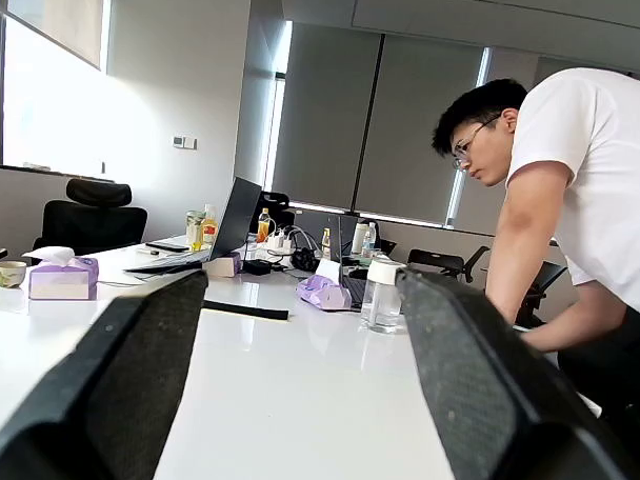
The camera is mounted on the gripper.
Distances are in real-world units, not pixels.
Operator: What is the Euclidean distance between the spot at (x=44, y=277) and the spot at (x=528, y=259)?
Robot: 86.2 centimeters
Operator: Report the depth value at the spot at (x=528, y=259).
Robot: 56.7 centimeters
Operator: How much distance lies between the spot at (x=464, y=297) and the spot at (x=351, y=384), point to point?
Robot: 42.2 centimeters
Operator: Is it more than 4 centimeters from the camera to the spot at (x=464, y=297)? Return a boolean.
Robot: true
Operator: Checking: how far is the spot at (x=44, y=277) from my camera right now?
Robot: 56.1 centimeters
